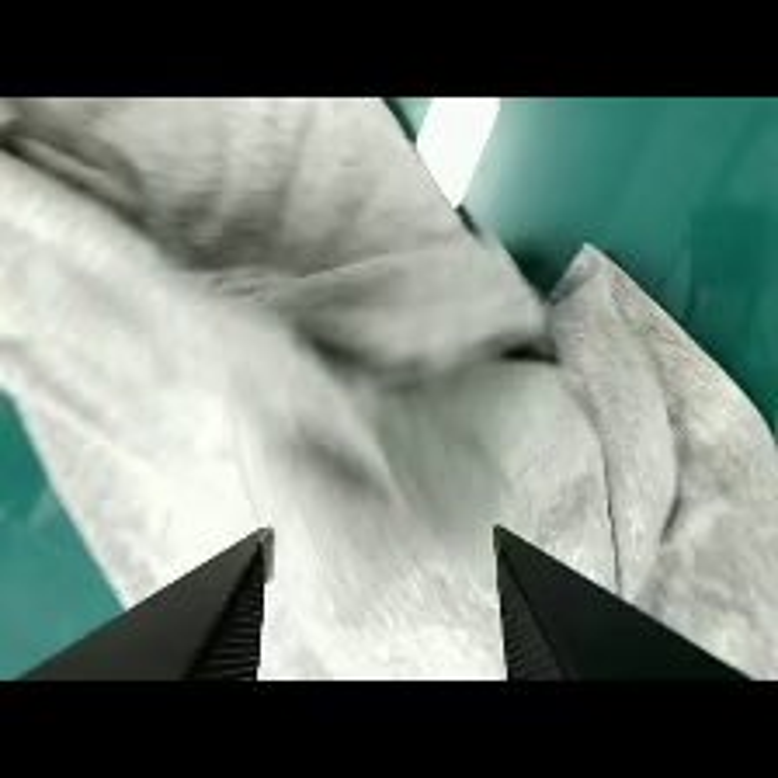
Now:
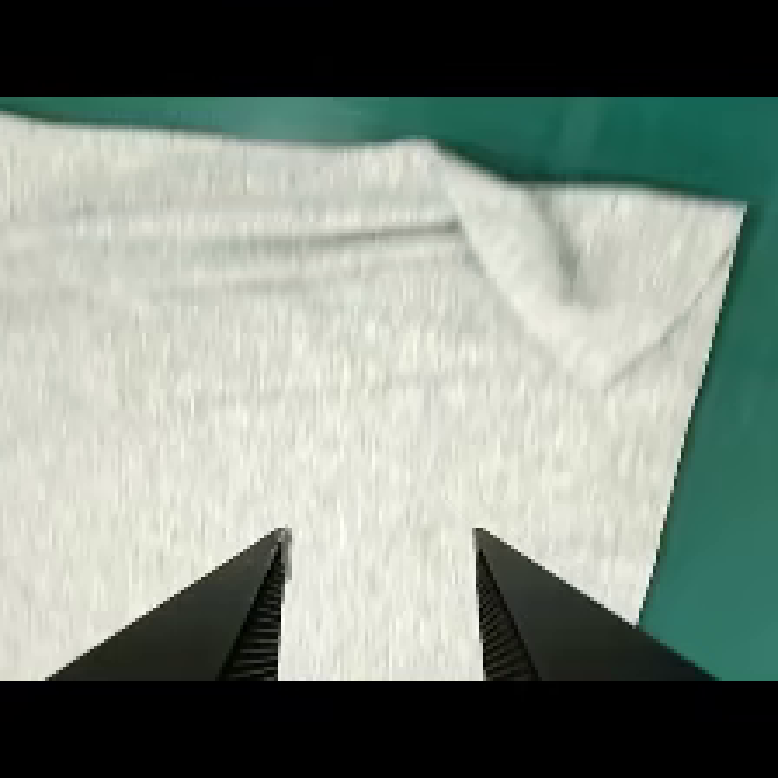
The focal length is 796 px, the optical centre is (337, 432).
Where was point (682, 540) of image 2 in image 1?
out of view
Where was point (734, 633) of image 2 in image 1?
out of view
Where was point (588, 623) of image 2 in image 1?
on the gripper
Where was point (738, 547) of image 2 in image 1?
out of view
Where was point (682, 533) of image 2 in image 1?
out of view
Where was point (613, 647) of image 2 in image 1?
on the gripper
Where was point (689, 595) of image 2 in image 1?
out of view
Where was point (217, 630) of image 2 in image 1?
on the gripper
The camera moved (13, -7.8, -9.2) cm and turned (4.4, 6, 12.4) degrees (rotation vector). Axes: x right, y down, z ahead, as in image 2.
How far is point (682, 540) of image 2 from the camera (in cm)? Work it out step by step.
Match in image 1: out of view, so can't triangulate
Depth ≈ 31.3 cm
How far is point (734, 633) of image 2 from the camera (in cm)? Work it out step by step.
Match in image 1: out of view, so can't triangulate
Depth ≈ 31.8 cm
